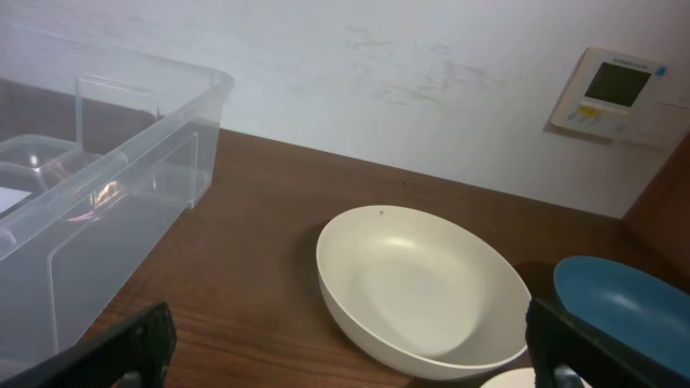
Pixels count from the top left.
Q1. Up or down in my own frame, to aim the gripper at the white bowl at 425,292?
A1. down

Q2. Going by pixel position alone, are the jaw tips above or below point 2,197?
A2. below

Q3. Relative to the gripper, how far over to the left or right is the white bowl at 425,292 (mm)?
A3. right: 85

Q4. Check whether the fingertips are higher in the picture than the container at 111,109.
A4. no

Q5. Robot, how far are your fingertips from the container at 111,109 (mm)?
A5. 445

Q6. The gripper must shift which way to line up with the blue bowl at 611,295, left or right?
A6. right

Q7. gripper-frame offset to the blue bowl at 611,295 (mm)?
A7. right: 313, down: 205, forward: 248

